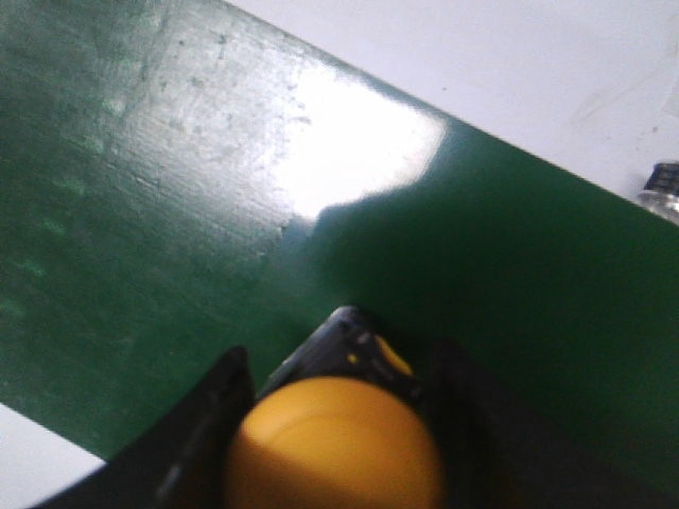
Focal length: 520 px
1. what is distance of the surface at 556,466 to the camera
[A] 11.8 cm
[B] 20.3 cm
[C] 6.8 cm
C
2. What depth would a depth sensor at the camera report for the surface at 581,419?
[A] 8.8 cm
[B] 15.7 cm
B
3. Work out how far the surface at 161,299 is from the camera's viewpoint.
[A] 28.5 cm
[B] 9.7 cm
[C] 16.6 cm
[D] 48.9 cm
C
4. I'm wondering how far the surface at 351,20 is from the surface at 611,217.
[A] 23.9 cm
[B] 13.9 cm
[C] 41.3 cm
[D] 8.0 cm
B
